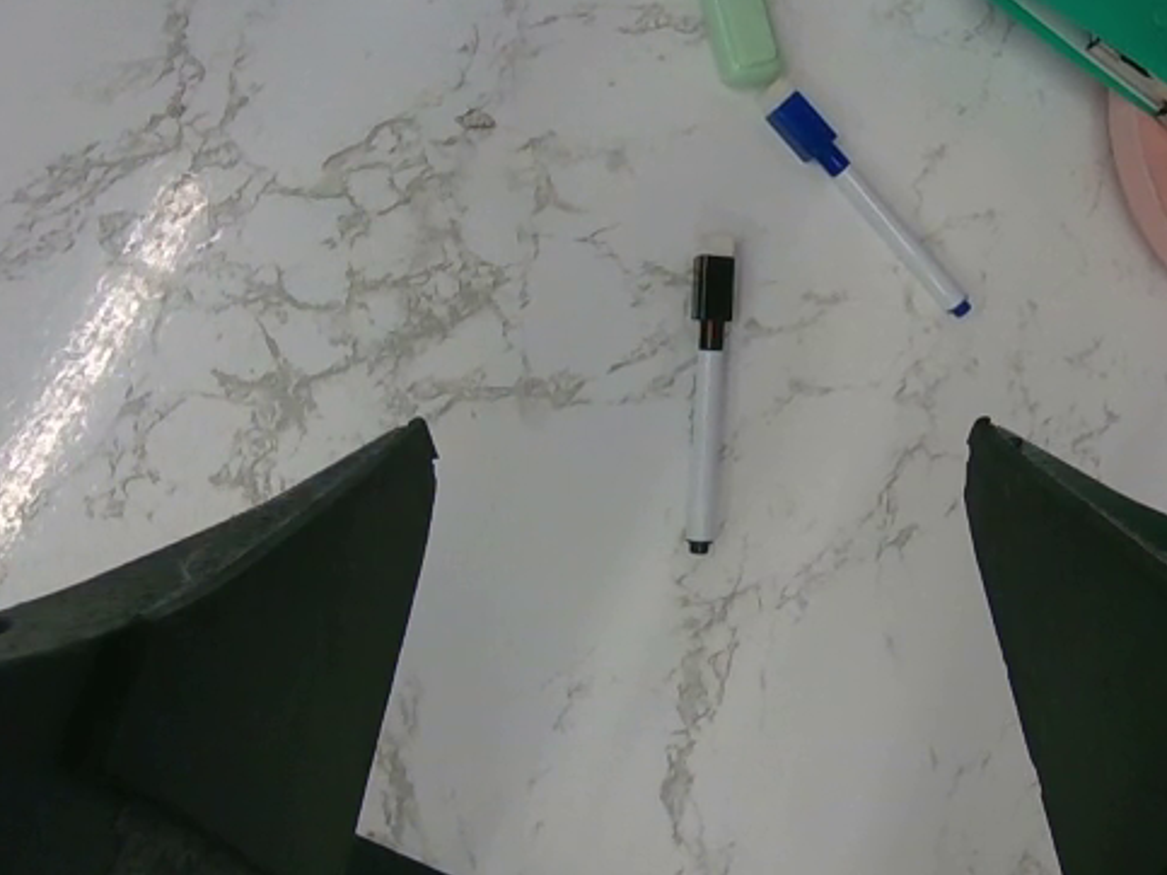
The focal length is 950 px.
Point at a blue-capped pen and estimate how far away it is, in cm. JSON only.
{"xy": [796, 119], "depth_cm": 33.9}
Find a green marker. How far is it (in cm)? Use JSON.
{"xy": [742, 39], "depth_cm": 33.5}
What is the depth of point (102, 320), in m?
0.301
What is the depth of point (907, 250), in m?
0.355
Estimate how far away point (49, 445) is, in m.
0.296
